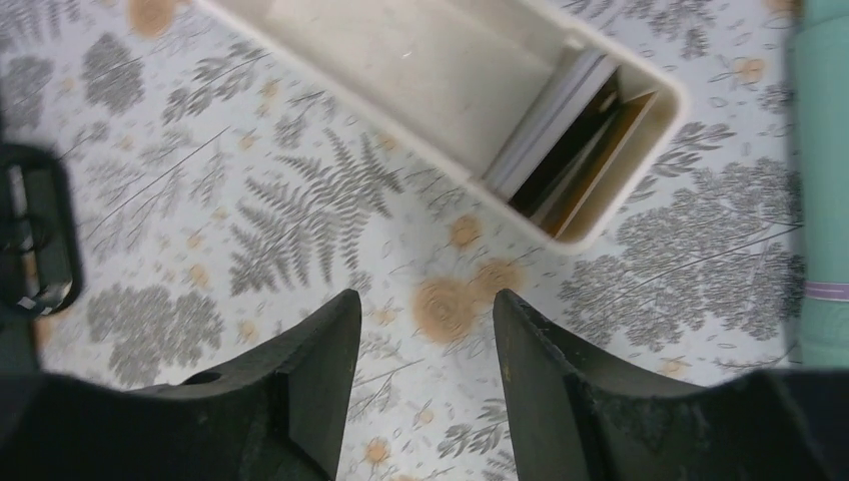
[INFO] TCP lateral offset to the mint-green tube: 0.201 m right
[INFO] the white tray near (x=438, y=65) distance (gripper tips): 0.183 m
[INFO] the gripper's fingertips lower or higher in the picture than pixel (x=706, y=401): higher
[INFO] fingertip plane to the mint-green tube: 0.139 m
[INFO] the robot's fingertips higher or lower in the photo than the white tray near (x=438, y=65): lower
